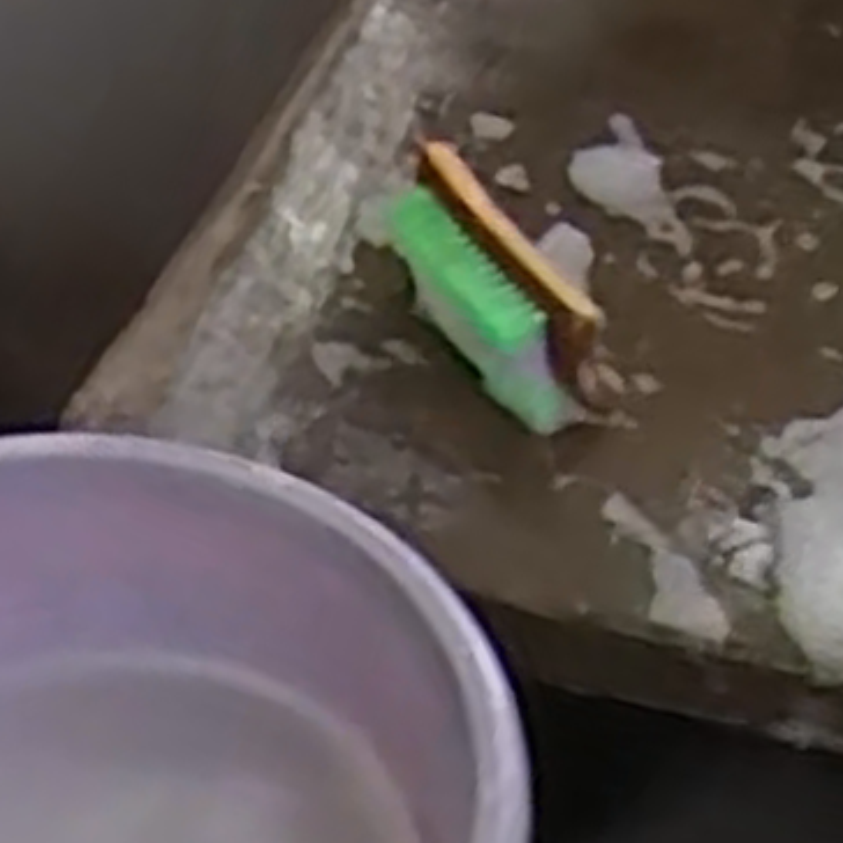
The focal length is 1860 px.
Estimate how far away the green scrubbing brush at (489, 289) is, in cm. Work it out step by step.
Edge pixels: (387, 201), (582, 415)
Physical size parallel to the image plane ~ 10.6 cm
Apparent size = sqrt((582 - 387)**2 + (415 - 201)**2) = 290 px
Distance from the camera = focal length * physical size / apparent size = 1860 * 10.6 / 290 = 68.0 cm
